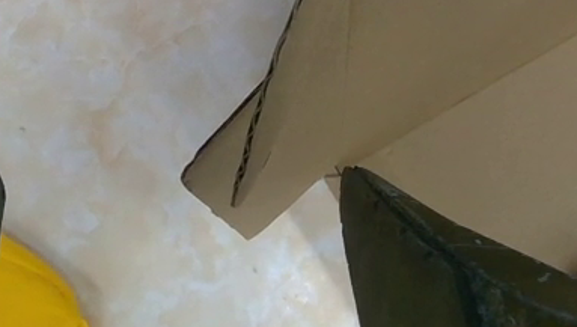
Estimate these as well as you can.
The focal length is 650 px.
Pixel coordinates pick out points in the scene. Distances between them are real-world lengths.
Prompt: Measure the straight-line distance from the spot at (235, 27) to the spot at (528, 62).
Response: Roughly 6in

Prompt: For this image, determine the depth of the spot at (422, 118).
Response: Roughly 14in

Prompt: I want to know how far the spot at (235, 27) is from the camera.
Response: Roughly 15in

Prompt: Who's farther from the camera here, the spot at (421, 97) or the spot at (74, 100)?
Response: The spot at (74, 100)

